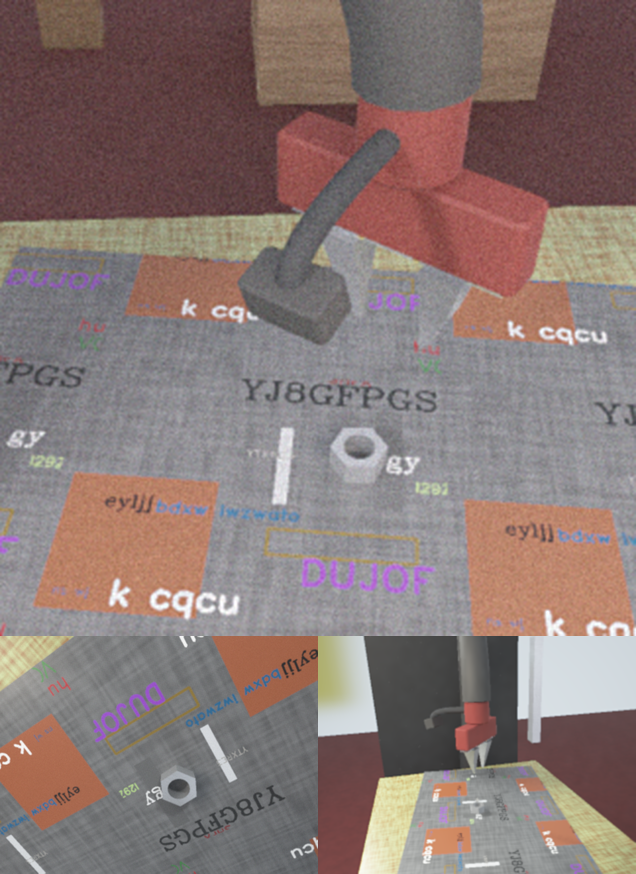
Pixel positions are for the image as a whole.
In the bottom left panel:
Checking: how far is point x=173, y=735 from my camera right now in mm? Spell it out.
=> Two hundred twelve millimetres
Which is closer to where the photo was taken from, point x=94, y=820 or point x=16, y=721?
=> Point x=16, y=721
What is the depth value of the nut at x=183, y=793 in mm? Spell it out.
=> Two hundred twenty-one millimetres
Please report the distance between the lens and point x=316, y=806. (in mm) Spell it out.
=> Two hundred thirty-two millimetres
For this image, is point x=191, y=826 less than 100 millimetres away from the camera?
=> No
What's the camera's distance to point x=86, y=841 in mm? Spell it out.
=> Two hundred fifty-one millimetres
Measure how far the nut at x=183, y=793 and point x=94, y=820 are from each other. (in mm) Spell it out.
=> One hundred two millimetres
